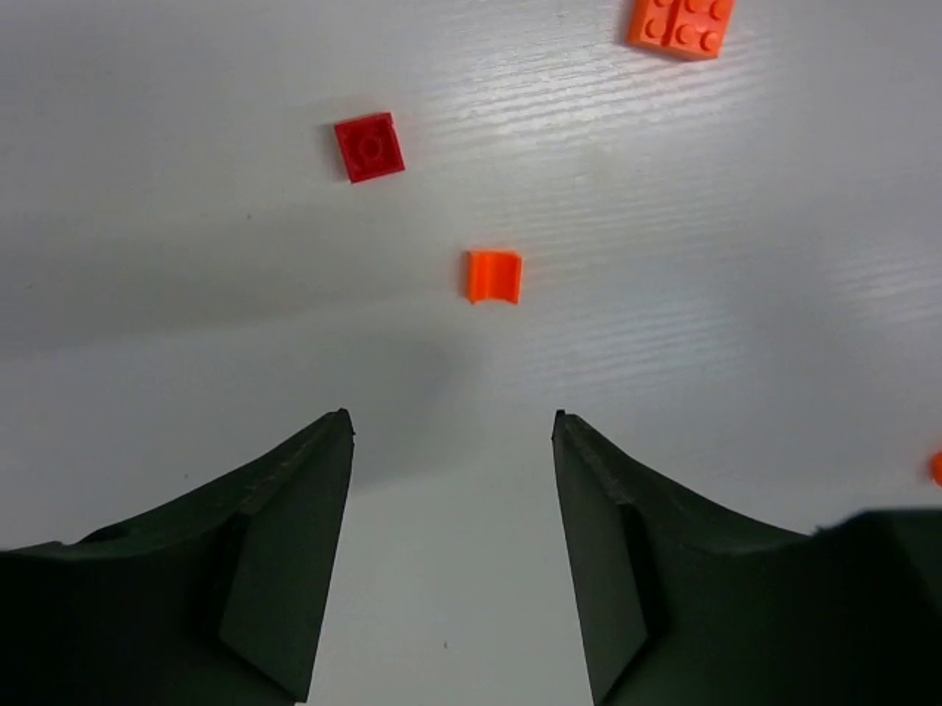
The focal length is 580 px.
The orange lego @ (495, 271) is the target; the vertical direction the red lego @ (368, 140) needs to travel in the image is down.
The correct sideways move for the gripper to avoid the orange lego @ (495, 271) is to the left.
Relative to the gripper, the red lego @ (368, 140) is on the left.
